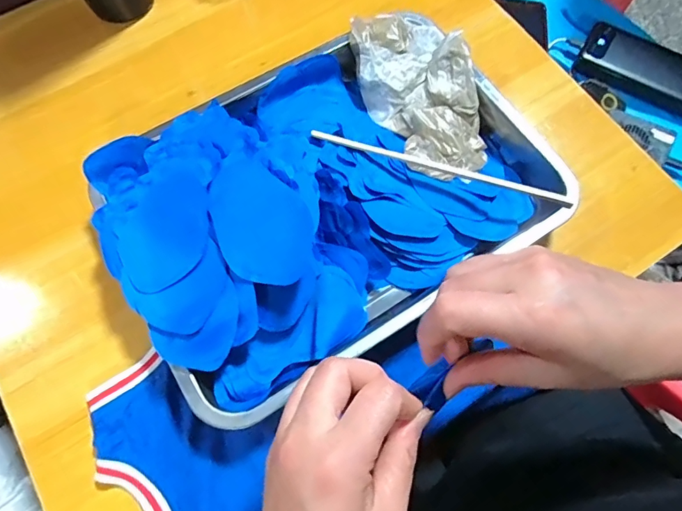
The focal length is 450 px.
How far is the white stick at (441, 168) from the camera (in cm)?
37.9
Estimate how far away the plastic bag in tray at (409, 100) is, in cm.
41.7
